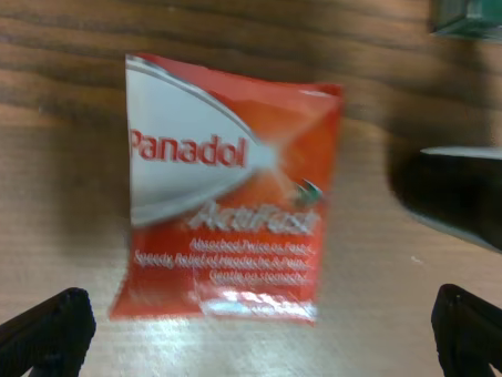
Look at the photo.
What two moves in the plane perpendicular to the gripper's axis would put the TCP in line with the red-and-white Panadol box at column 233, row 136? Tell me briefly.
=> It's 5 millimeters to the left and 35 millimeters up.
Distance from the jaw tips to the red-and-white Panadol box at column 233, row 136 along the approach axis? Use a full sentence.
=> Along the gripper's pointing direction, the red-and-white Panadol box at column 233, row 136 lies ahead of the fingertips by 33 millimeters.
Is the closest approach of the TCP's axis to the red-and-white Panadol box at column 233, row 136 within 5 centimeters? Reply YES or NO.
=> YES
